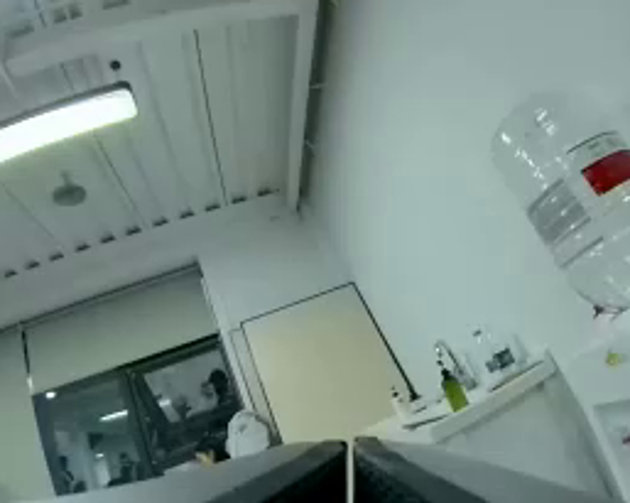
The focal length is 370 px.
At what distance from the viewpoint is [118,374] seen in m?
2.769

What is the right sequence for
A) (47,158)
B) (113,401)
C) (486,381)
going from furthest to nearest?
(113,401) > (47,158) > (486,381)

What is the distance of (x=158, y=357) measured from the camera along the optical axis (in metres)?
2.850

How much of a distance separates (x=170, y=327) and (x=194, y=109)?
172.5 cm

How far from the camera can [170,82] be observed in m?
1.987

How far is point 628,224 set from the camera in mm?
493

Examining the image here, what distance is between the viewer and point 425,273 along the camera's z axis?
1701 millimetres

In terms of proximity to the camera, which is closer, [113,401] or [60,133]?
[60,133]

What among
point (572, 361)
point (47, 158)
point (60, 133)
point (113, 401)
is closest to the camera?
point (572, 361)

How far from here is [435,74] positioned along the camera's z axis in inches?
47.57

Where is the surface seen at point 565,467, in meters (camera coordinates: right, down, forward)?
(0.779, 0.692, 0.921)

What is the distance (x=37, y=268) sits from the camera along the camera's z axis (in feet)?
9.356

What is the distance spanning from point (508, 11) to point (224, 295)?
2549mm

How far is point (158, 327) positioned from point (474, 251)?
2568mm

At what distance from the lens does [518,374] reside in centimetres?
105.2

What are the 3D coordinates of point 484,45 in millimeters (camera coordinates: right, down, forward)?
(494, -620, 953)

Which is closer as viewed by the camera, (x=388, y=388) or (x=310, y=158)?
(x=388, y=388)

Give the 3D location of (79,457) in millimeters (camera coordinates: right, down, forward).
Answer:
(-1877, 1600, 2469)

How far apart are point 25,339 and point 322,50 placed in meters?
3.310

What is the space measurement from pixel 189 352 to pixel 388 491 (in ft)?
10.091

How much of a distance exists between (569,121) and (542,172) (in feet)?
0.361

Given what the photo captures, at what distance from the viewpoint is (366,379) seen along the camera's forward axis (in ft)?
7.650
